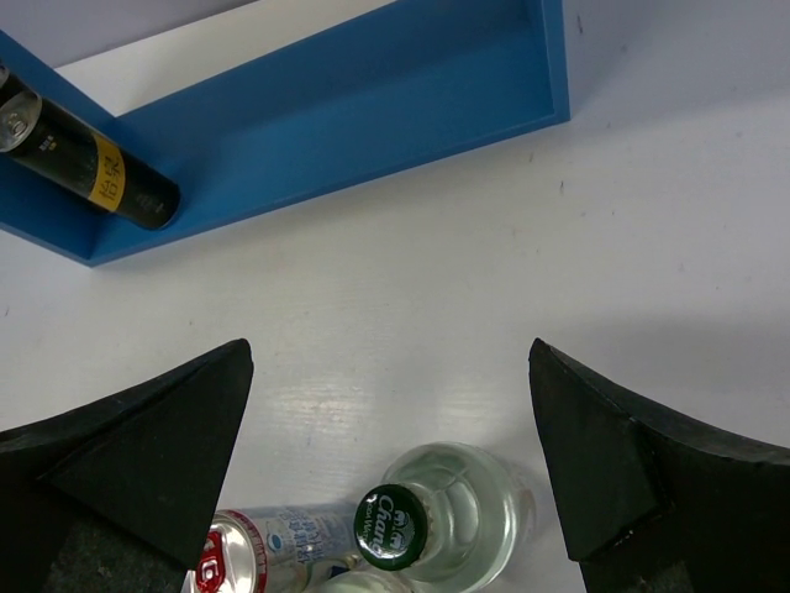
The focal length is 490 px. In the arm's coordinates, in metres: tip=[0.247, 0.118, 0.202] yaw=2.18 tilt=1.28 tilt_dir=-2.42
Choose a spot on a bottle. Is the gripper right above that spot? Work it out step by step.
Bottle: at (446, 519)
Where the gripper would land: (508, 426)
Offset right in the image: about 0.001 m
Offset up in the image: about -0.049 m
Image right, in the arm's axes = (cos(yaw), sin(yaw)) = (cos(2.18), sin(2.18)) = (-0.572, 0.820)
Image up, in the arm's axes = (-sin(yaw), cos(yaw)) = (-0.820, -0.572)
Move = offset right * image right + offset up * image up = 0.001 * (-0.572, 0.820) + (-0.049) * (-0.820, -0.572) = (0.040, 0.029) m
New position = tip + move = (0.247, 0.118) + (0.040, 0.029) = (0.287, 0.147) m
Distance to move = sqrt(0.040^2 + 0.029^2) = 0.049 m
Lined up (within 0.02 m)? 0.049 >= 0.02, so no
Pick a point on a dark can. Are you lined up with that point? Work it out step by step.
Dark can: at (42, 136)
Where the gripper would land: (508, 426)
Offset right in the image: about -0.308 m
Offset up in the image: about 0.209 m
Image right, in the arm's axes = (cos(yaw), sin(yaw)) = (cos(2.18), sin(2.18)) = (-0.572, 0.820)
Image up, in the arm's axes = (-sin(yaw), cos(yaw)) = (-0.820, -0.572)
Move = offset right * image right + offset up * image up = -0.308 * (-0.572, 0.820) + 0.209 * (-0.820, -0.572) = (0.005, -0.372) m
New position = tip + move = (0.247, 0.118) + (0.005, -0.372) = (0.252, -0.254) m
Distance to move = sqrt(0.005^2 + (-0.372)^2) = 0.372 m
Lined up (within 0.02 m)? 0.372 >= 0.02, so no
